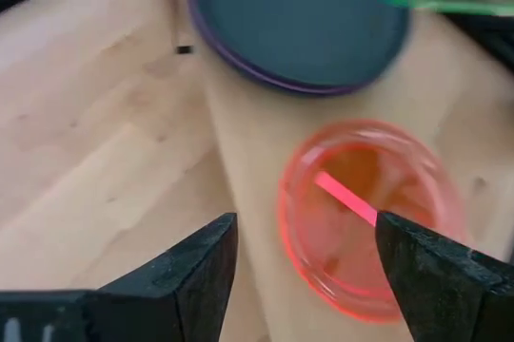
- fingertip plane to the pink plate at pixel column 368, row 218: 12.9 centimeters
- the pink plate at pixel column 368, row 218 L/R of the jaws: right
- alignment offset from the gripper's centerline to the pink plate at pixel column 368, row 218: right 6.2 centimeters, then down 6.6 centimeters
